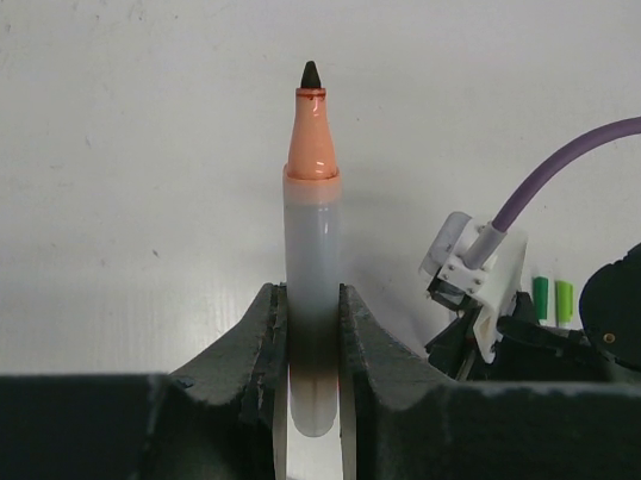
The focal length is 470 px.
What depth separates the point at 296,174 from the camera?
10.9 cm

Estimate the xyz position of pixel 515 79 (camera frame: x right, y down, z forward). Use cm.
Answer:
(21.0, -17.3, 50.2)

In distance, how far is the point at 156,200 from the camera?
339mm

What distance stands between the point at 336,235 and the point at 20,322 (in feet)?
0.89

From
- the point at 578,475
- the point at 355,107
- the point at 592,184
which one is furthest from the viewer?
the point at 592,184

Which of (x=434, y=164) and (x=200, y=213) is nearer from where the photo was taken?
(x=200, y=213)

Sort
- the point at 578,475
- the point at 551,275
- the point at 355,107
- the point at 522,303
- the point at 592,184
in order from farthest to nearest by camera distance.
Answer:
the point at 592,184 > the point at 551,275 > the point at 355,107 > the point at 522,303 > the point at 578,475

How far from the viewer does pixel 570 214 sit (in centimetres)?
50.3

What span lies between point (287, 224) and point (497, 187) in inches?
15.84

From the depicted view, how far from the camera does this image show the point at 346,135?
40.9 centimetres

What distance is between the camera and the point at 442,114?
0.46m

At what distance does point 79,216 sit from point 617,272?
1.046 ft

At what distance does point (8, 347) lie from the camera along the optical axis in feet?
0.95

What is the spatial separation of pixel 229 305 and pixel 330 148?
0.26 meters

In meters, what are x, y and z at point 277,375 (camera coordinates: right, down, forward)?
(-0.009, 0.027, 0.094)

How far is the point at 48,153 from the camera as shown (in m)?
0.32

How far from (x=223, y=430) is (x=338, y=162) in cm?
36.7

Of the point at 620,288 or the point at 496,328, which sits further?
the point at 496,328

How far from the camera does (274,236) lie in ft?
1.22

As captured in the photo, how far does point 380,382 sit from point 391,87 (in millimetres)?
402

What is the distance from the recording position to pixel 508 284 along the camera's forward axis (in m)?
0.26

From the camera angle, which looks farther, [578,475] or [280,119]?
[280,119]

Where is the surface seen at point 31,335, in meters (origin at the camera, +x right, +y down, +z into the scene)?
(-0.186, 0.062, 0.297)
